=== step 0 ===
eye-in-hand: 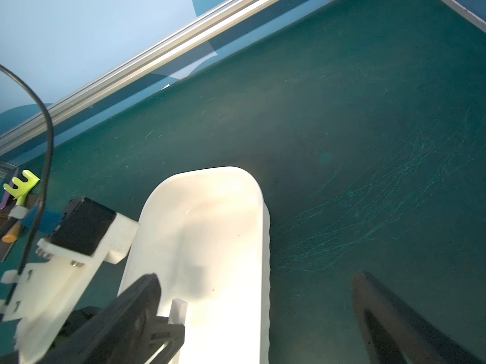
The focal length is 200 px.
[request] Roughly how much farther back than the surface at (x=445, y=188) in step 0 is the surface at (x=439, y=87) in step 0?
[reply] 42 mm.
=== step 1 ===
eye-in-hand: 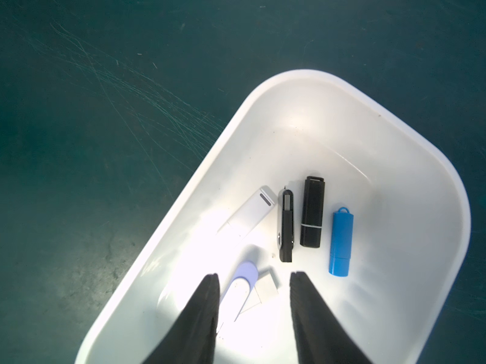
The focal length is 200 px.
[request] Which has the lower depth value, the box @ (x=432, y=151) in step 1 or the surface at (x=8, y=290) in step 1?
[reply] The box @ (x=432, y=151) in step 1.
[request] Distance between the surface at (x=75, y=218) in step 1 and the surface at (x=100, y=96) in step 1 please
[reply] 105 mm.
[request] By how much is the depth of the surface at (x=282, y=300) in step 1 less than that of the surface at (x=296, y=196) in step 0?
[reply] 82 mm.
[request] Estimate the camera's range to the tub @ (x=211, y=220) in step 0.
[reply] 302 mm.
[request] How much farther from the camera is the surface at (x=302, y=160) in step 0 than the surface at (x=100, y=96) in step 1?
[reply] 94 mm.
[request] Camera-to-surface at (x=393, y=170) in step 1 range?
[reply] 167 mm.
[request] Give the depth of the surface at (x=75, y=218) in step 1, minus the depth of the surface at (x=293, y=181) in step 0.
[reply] -94 mm.
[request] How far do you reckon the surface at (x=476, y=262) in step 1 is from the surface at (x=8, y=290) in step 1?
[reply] 424 mm.
